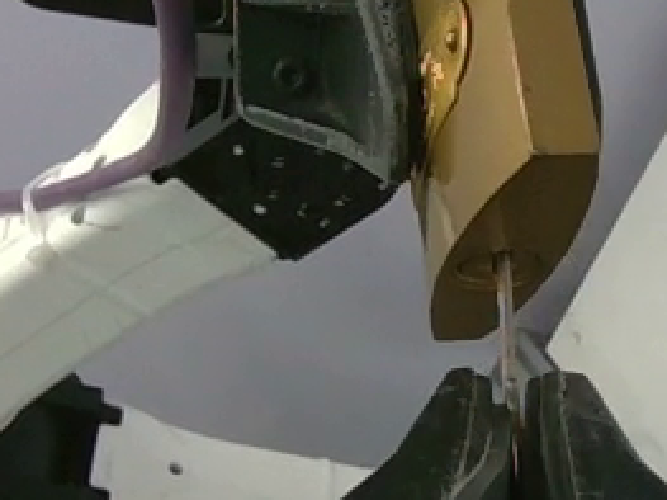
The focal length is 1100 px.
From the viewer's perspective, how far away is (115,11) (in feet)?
1.079

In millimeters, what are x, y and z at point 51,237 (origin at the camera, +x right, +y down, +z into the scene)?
(-95, -4, 406)

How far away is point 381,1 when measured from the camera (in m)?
0.173

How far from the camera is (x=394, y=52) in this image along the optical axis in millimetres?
167

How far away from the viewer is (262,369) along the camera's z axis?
860 millimetres

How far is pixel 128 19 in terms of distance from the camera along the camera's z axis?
331 mm

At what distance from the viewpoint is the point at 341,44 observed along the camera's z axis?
214 mm

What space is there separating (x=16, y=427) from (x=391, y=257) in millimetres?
388

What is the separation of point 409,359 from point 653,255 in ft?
0.722

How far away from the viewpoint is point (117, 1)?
0.323 m

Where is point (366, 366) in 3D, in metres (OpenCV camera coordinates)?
(0.029, 0.092, 0.876)

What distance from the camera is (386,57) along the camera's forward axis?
0.547 feet

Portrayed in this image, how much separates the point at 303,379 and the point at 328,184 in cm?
53.5

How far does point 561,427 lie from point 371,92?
9.0 centimetres

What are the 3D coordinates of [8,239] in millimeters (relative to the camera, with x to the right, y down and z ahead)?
(-114, -4, 425)

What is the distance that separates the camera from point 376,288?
0.851 metres
